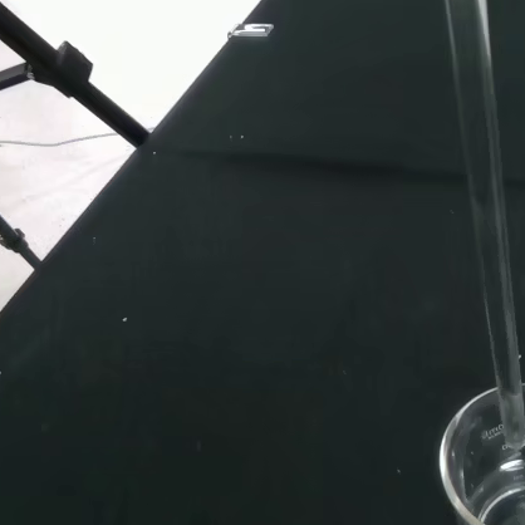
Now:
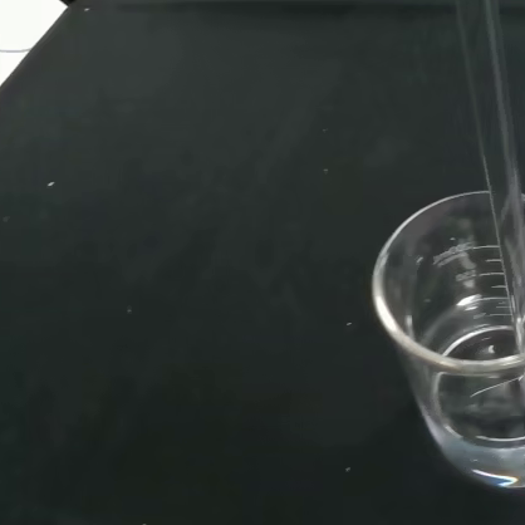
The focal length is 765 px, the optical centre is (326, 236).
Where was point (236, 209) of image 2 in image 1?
[295, 353]
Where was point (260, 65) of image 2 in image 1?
[313, 218]
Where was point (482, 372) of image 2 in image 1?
out of view
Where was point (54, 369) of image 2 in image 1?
[134, 499]
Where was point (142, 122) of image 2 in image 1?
[208, 265]
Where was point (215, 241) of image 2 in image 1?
[276, 384]
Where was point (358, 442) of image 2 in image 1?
out of view
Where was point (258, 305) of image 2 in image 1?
[316, 448]
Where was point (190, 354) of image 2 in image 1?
[256, 491]
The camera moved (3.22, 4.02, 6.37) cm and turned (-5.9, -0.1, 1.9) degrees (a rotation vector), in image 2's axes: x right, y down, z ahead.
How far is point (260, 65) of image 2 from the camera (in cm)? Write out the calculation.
Match in image 1: (313, 218)
Lens distortion: small
Without the rotation = (313, 218) rotated by (5.9, 0.1, -1.9) degrees = (312, 139)
Parallax in y = 139 - 65 = 74 px
Pixels from centre = 139 - 236 = -97 px
Depth = (focal length · move down - pixels from centre · move ahead) / parallax = (765 · 4.02 - (-97) · 6.37) / 74 = (3075.3 - (-617.89)) / 74 = 3693.19 / 74 = 49.9 cm
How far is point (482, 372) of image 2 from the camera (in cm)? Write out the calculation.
Match in image 1: out of view, so can't triangulate
Depth ≈ 21.9 cm
